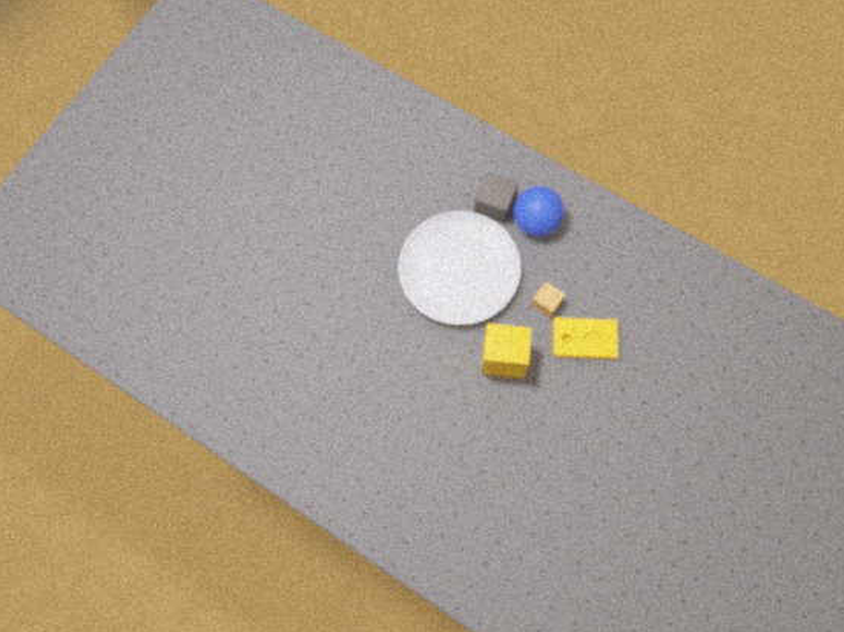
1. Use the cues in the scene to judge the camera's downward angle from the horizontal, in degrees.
71 deg
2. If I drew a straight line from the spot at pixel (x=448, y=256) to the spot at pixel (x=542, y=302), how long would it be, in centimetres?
12.3cm
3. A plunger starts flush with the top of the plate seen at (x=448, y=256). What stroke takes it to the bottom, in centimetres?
1.4cm
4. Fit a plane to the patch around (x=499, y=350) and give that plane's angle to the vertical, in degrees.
90 deg
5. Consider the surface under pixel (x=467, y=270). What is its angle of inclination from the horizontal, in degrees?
0 deg
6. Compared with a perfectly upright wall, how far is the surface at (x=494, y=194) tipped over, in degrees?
90 deg
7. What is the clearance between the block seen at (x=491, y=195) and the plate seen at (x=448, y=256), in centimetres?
0.6cm
